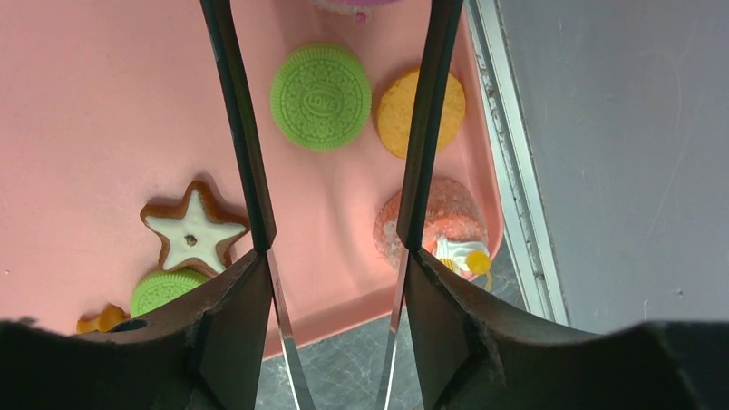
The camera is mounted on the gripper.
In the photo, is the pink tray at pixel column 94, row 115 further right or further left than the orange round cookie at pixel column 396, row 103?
Left.

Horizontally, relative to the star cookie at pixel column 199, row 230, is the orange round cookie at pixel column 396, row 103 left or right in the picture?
Right.

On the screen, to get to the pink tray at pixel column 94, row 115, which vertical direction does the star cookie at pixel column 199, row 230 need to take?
Up.

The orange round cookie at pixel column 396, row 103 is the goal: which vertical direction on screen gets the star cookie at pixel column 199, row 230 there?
Up.

